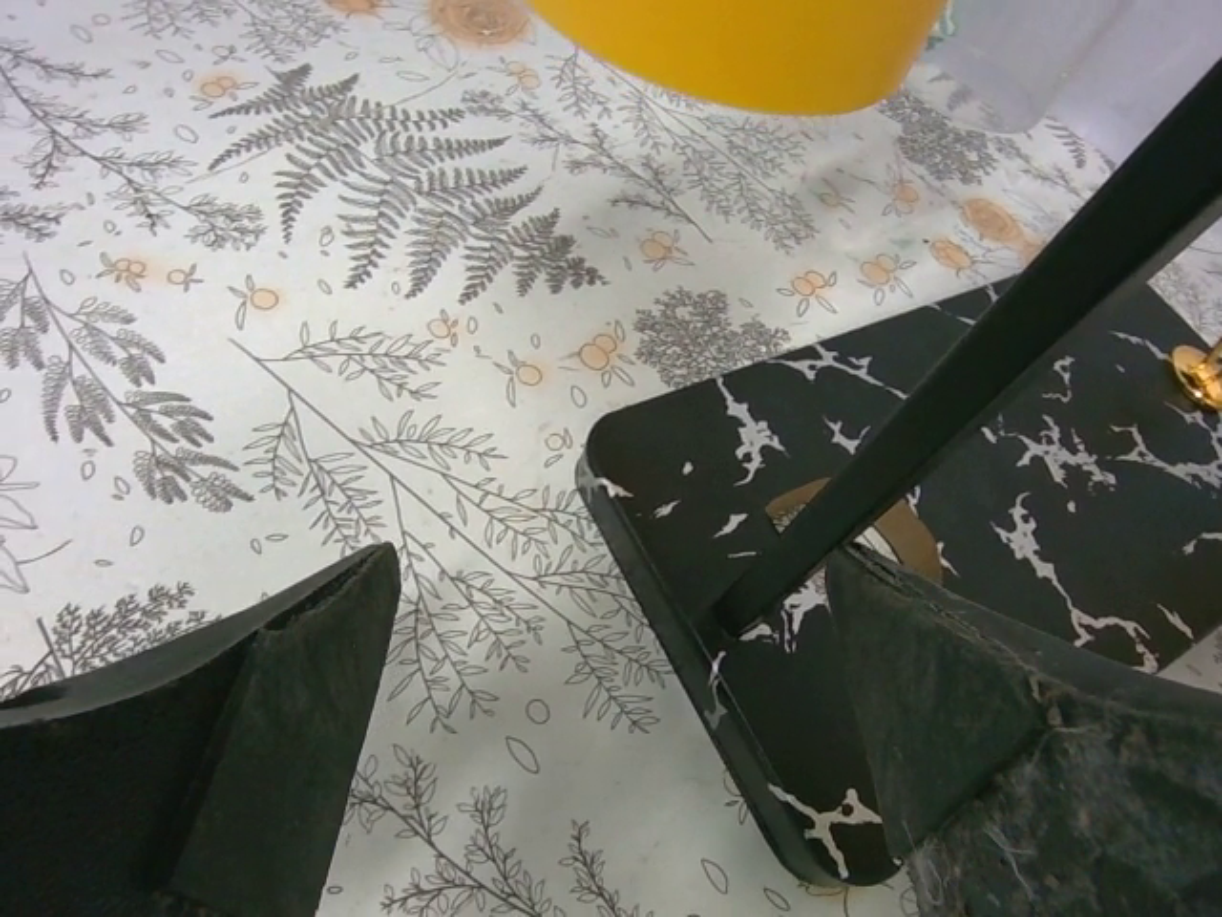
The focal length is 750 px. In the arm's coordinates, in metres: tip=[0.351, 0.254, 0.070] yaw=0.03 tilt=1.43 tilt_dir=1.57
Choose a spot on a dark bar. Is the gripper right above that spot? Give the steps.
Dark bar: at (1159, 199)
Spot straight below the gripper: (569, 657)
Gap right in the image ~ 0.044 m
Gap up in the image ~ 0.006 m
Image right, in the arm's axes = (cos(yaw), sin(yaw)) = (cos(0.03), sin(0.03)) = (1.000, 0.030)
Image up, in the arm's axes = (-sin(yaw), cos(yaw)) = (-0.030, 1.000)
Move = gap right * image right + gap up * image up = 0.044 * (1.000, 0.030) + 0.006 * (-0.030, 1.000) = (0.044, 0.007) m
Target = tip + move = (0.351, 0.254) + (0.044, 0.007) = (0.395, 0.261) m
Length of the move = sqrt(0.044**2 + 0.007**2) = 0.045 m
Lined up (within 0.02 m)? 0.045 >= 0.02, so no
